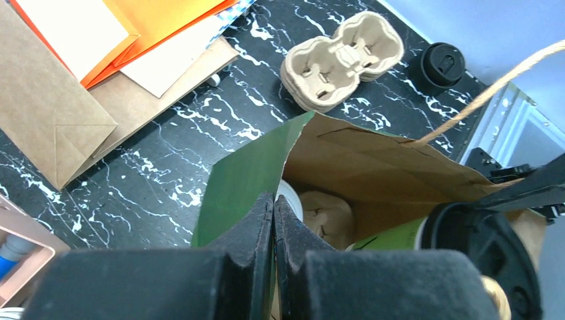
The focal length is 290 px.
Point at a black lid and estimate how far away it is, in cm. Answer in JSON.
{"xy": [476, 233], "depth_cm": 16.7}
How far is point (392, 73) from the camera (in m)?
0.549
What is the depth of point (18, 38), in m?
0.357
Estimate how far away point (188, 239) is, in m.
0.399
